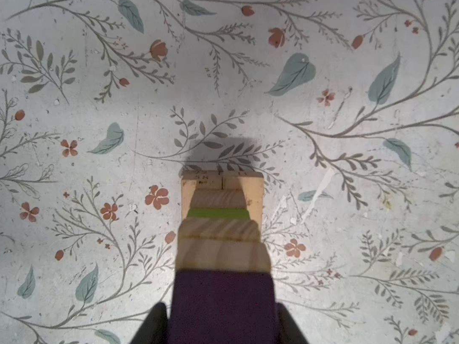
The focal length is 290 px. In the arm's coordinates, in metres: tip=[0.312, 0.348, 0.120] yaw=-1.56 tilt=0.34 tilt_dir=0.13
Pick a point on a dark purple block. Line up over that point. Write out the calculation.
Dark purple block: at (223, 331)
Going straight down, the gripper lands at: (217, 318)
Gap right in the image ≈ 0.002 m
Gap up in the image ≈ 0.009 m (measured in the arm's xy plane; from this camera angle, the point appears below the landing spot)
Image right, in the arm's axes = (cos(yaw), sin(yaw)) = (cos(-1.56), sin(-1.56)) = (0.011, -1.000)
Image up, in the arm's axes = (-sin(yaw), cos(yaw)) = (1.000, 0.011)
Move = gap right * image right + gap up * image up = 0.002 * (0.011, -1.000) + 0.009 * (1.000, 0.011) = (0.009, -0.002) m
Goal = tip + move = (0.312, 0.348) + (0.009, -0.002) = (0.321, 0.346) m
Distance to move = sqrt(0.009^2 + (-0.002)^2) = 0.009 m
Lined up already (within 0.02 m)? 0.009 < 0.02, so yes
